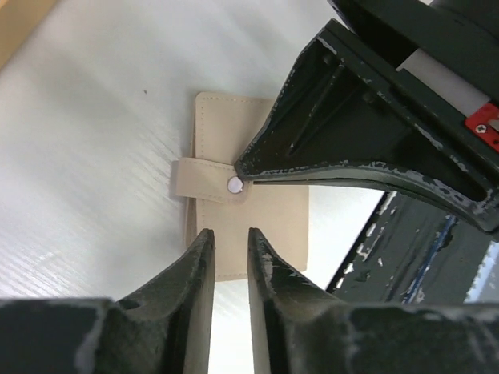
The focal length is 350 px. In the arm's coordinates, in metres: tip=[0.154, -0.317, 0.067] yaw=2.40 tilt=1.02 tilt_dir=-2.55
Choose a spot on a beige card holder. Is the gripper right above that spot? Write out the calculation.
Beige card holder: at (268, 207)
Where the gripper would land: (195, 233)
Offset right in the image: about 0.040 m
Offset up in the image: about 0.015 m
Image right, in the arm's axes = (cos(yaw), sin(yaw)) = (cos(2.40), sin(2.40)) = (-0.737, 0.675)
Image up, in the arm's axes = (-sin(yaw), cos(yaw)) = (-0.675, -0.737)
Move = offset right * image right + offset up * image up = 0.040 * (-0.737, 0.675) + 0.015 * (-0.675, -0.737) = (-0.040, 0.016) m
Target = tip + move = (0.154, -0.317) + (-0.040, 0.016) = (0.114, -0.301) m
Length of the move = sqrt((-0.040)^2 + 0.016^2) = 0.043 m
Lined up (within 0.02 m)? 0.043 >= 0.02, so no
